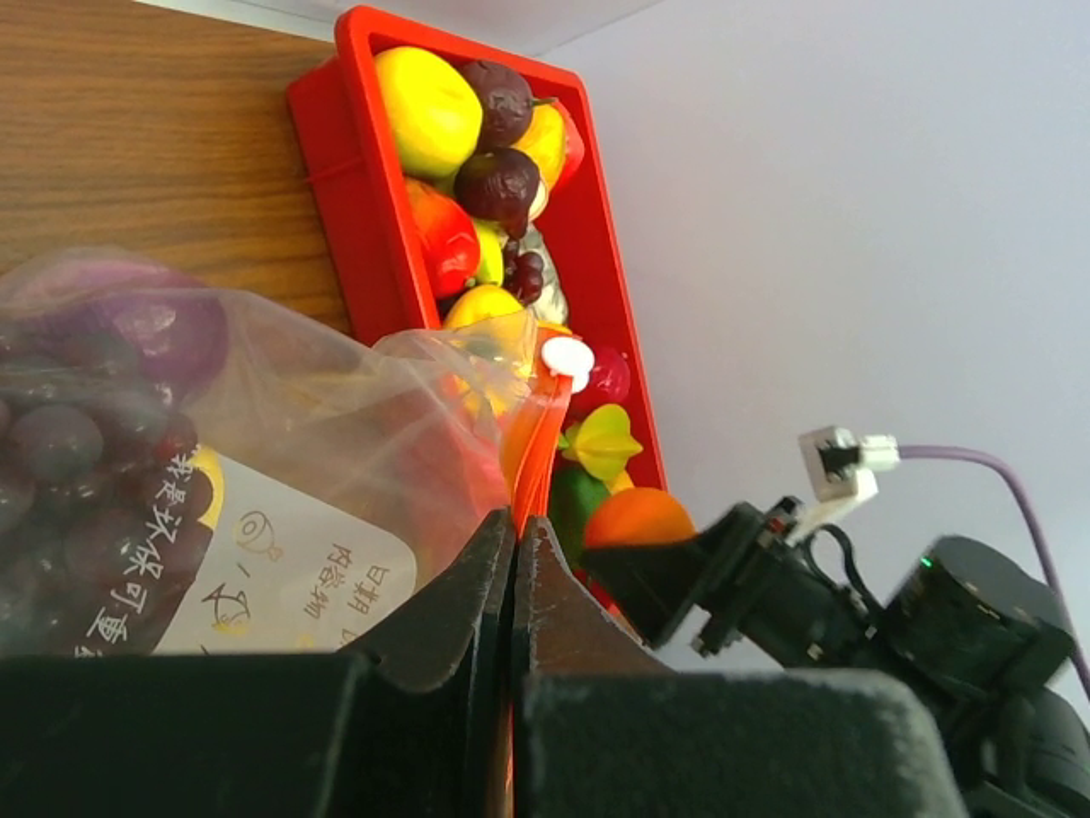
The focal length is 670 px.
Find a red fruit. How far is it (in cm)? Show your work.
Pixel: (445, 225)
Edge pixels: (435, 189), (461, 290)
Apparent span = sqrt((461 - 435)^2 + (290 - 189)^2) = 104 px
Real span: about 6.3 cm
Distance = focal length * real span / apparent span = 670 * 6.3 / 104 = 40.6 cm
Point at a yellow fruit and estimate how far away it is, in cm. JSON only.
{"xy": [433, 109], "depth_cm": 37.1}
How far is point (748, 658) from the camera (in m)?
0.72
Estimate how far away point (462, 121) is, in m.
0.38
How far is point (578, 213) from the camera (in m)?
0.60
